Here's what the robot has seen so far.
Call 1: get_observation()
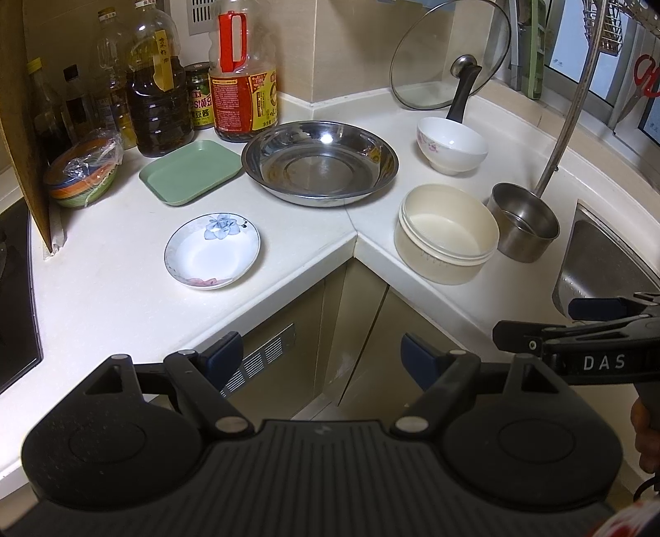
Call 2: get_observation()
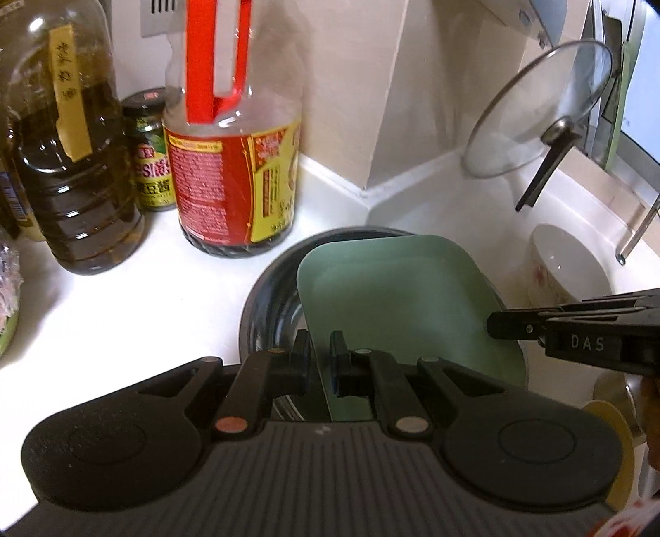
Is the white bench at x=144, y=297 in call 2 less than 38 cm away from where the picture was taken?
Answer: Yes.
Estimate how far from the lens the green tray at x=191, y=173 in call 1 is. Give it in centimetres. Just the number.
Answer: 42.7
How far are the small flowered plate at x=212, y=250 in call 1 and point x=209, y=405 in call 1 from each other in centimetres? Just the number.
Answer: 29.1
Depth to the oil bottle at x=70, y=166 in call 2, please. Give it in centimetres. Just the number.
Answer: 16.2
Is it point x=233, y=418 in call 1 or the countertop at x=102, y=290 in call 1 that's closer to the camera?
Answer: point x=233, y=418 in call 1
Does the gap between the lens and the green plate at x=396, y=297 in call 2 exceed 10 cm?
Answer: Yes.
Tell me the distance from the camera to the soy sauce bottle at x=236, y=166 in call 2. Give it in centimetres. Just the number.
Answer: 19.9
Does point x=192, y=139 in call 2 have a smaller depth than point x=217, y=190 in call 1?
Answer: Yes.
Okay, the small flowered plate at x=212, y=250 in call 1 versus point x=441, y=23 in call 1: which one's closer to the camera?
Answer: small flowered plate at x=212, y=250 in call 1
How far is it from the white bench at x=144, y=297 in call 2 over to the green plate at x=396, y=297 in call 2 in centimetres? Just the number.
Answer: 20.5
